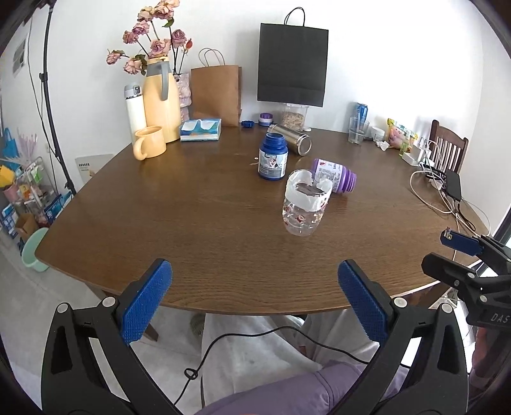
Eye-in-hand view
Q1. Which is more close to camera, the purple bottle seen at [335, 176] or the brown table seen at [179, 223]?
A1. the brown table

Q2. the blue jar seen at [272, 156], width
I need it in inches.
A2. 2.5 inches

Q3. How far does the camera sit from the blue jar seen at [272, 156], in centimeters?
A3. 40.5 centimeters

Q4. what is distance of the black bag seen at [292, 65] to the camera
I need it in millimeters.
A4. 569 millimeters

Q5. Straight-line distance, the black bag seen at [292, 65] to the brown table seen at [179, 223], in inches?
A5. 25.2 inches

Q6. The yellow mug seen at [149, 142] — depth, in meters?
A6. 0.493 meters

